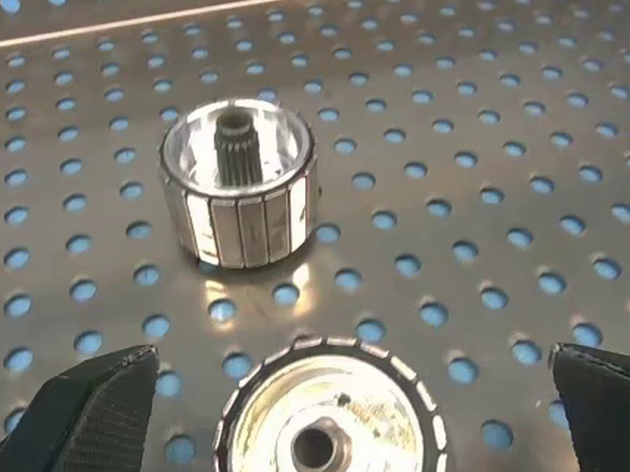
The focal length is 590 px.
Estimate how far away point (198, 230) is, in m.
0.158
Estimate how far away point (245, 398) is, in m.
0.121
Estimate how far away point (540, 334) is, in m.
0.149
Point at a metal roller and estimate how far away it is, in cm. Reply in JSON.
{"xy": [236, 158], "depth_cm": 15.2}
